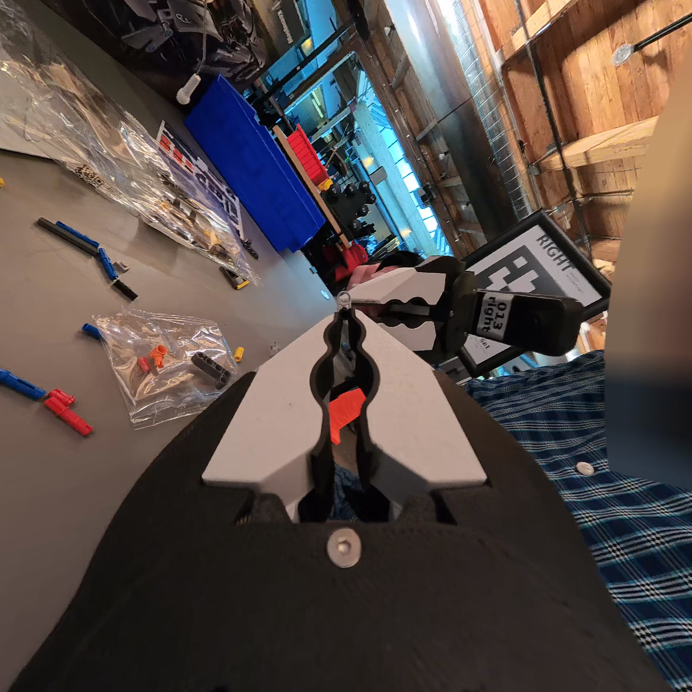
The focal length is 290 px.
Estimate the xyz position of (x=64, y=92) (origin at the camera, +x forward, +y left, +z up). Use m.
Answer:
(0.257, 0.249, 0.224)

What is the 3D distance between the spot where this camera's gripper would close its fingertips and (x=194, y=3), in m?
0.548

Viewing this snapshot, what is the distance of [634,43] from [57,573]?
4.123m

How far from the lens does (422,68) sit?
135.59 inches

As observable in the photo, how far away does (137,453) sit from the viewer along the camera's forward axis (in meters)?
0.163

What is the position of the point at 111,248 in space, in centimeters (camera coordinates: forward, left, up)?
(22.4, 18.1, 7.5)

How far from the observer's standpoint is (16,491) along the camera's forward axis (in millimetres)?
116

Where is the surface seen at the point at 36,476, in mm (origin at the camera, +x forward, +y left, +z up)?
(124, 132, -56)

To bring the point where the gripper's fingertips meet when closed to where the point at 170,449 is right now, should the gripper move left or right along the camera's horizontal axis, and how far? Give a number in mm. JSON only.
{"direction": "left", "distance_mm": 42}

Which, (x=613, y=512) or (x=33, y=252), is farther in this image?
(x=613, y=512)

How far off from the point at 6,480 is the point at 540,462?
334mm

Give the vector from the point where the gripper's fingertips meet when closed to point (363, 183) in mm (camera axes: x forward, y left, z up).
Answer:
(1659, -109, 999)

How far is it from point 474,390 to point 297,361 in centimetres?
36.9

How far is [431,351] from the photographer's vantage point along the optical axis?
0.246 metres

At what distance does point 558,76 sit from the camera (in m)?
3.065

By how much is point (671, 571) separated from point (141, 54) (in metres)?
0.759

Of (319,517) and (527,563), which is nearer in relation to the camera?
(527,563)

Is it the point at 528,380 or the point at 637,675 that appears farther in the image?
the point at 528,380

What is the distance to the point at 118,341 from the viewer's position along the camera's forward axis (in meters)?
0.186

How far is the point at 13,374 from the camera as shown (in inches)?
5.16

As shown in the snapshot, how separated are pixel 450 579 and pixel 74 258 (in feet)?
0.862

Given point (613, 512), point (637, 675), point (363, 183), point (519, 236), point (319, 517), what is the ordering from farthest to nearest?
point (363, 183)
point (519, 236)
point (319, 517)
point (613, 512)
point (637, 675)

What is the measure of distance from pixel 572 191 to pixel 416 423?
158.53 inches

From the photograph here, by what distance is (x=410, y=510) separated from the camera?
0.057 metres

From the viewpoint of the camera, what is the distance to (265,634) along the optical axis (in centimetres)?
4.0

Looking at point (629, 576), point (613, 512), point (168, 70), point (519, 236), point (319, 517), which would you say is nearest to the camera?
point (629, 576)

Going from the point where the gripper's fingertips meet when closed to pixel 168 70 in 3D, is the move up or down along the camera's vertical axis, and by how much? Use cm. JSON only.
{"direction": "up", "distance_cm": 41.5}
